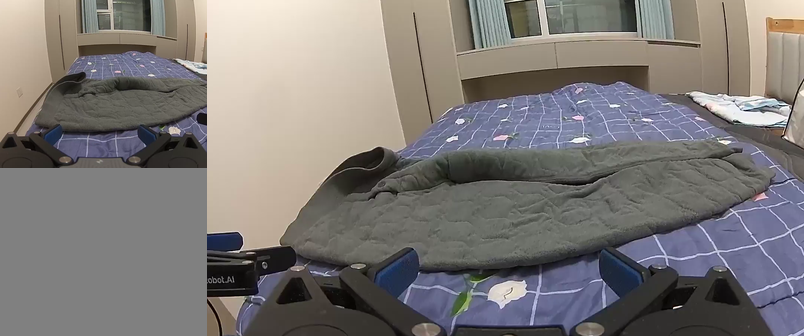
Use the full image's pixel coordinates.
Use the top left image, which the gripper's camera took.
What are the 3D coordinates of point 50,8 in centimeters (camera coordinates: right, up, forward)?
(-89.8, 135.1, 159.9)

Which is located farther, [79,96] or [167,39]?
[167,39]

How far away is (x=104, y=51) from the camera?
6.949 ft

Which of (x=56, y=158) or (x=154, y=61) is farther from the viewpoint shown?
(x=154, y=61)

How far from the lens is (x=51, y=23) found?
67.45 inches

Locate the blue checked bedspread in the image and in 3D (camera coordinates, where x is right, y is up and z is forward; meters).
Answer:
[99, 142], at (-0.009, -0.133, 0.244)

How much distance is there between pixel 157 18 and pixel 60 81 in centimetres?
259.4

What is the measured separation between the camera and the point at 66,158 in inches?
2.24

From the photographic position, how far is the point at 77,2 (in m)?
1.760

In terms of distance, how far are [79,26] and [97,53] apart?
619 millimetres

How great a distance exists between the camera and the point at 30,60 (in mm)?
1345

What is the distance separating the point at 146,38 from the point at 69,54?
1381 millimetres

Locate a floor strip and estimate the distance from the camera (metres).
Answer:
[34,104], 1.400 metres

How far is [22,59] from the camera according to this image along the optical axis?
1.160 metres

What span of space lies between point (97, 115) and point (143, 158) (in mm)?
282

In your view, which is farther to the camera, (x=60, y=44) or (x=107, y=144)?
(x=60, y=44)

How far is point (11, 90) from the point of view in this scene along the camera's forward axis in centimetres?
94.7

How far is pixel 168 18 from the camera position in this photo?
6.493 ft

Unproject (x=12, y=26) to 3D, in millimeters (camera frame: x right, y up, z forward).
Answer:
(-980, 673, 884)
